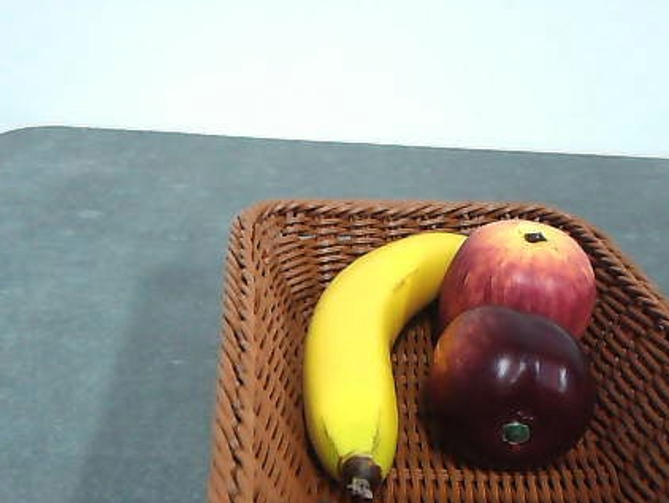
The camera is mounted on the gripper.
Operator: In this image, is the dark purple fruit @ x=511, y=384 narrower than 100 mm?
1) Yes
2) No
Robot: 1) Yes
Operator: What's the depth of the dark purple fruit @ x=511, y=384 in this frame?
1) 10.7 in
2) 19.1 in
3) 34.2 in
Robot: 1) 10.7 in
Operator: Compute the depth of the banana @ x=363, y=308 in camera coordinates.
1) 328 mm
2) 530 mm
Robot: 1) 328 mm
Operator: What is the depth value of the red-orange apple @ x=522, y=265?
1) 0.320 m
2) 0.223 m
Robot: 1) 0.320 m
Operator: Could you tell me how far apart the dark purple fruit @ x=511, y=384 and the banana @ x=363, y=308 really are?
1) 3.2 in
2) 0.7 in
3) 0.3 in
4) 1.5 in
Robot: 1) 3.2 in
